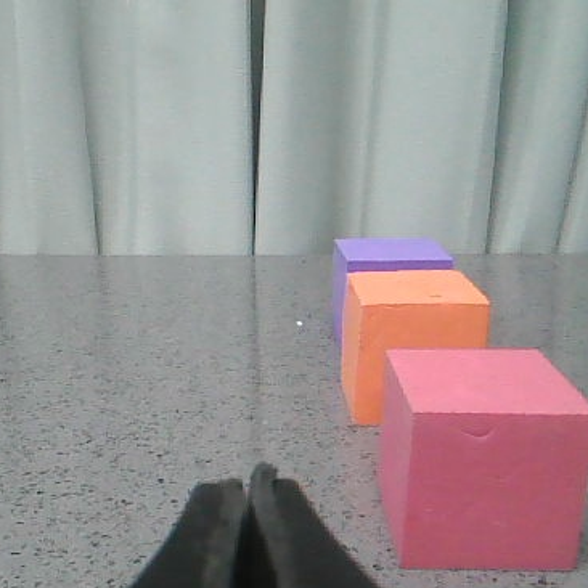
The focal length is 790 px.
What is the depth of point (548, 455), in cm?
25.6
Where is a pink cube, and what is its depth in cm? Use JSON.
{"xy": [487, 429], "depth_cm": 25.4}
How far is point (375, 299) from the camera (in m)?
0.366
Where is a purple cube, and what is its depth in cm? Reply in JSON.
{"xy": [355, 253], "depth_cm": 46.8}
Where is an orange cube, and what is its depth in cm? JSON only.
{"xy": [400, 309], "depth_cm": 36.0}
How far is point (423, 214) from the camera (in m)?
0.711
